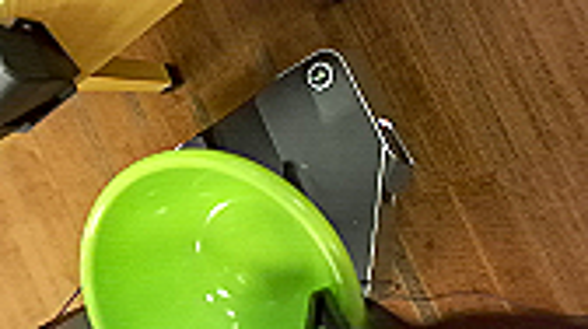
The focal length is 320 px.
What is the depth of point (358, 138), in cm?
63.9
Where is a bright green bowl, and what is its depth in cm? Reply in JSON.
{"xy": [211, 250], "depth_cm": 17.1}
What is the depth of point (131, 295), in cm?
15.3
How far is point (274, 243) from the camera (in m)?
0.16
